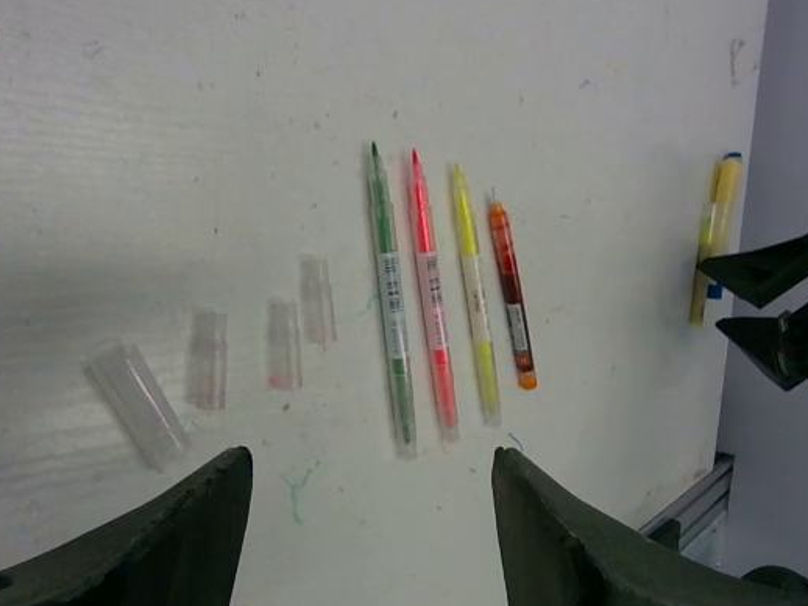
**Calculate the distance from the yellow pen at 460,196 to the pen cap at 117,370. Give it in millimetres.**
177

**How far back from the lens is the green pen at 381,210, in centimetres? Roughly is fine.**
26

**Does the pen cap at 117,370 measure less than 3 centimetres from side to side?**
yes

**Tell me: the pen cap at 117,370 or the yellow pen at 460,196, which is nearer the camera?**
pen cap

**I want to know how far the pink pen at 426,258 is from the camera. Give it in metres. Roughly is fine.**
0.28

